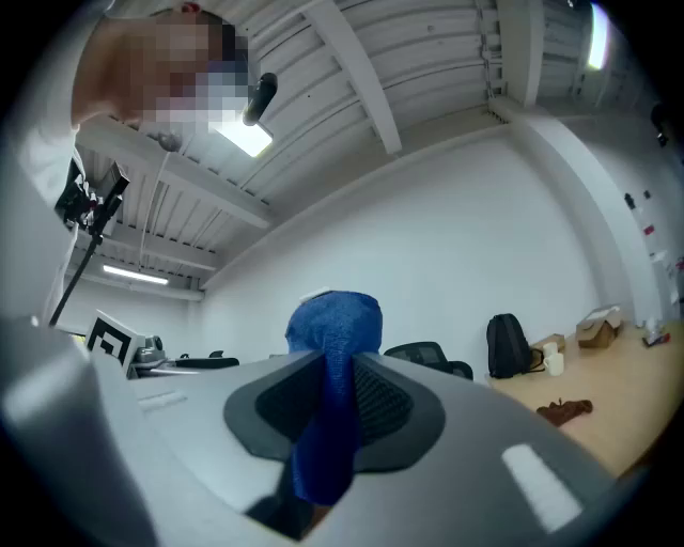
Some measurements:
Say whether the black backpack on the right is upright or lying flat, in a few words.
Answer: standing upright
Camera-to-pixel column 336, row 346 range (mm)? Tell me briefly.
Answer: 103 millimetres or so.
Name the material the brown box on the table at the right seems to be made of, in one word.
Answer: cardboard
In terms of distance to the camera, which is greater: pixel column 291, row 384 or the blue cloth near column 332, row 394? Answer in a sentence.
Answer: I think the blue cloth near column 332, row 394.
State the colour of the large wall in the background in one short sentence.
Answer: The wall is white.
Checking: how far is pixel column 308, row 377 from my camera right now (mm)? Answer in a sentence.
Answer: The camera is 84 millimetres from pixel column 308, row 377.
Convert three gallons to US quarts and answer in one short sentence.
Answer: Three US gallons equal twelve quarts.
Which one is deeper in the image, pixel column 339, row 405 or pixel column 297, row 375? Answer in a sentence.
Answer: Pixel column 339, row 405 is deeper.
